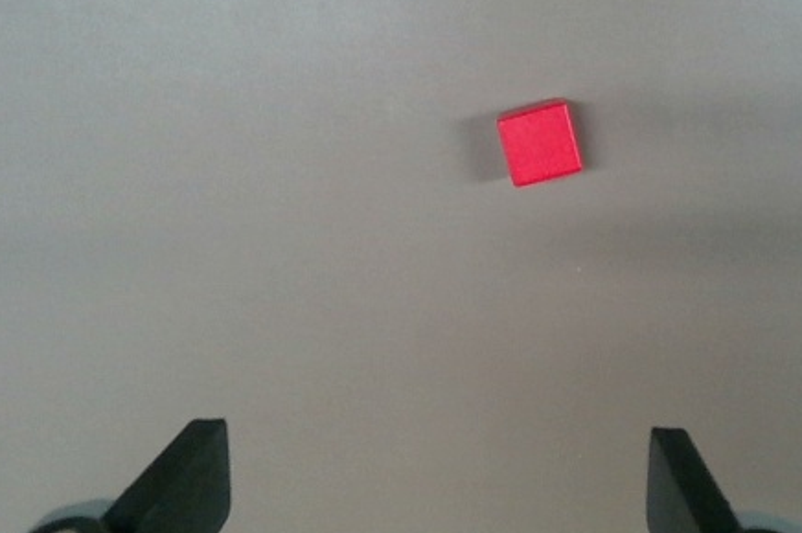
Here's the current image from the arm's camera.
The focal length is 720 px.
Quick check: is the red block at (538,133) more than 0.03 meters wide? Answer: yep
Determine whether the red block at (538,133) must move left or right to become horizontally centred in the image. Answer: left
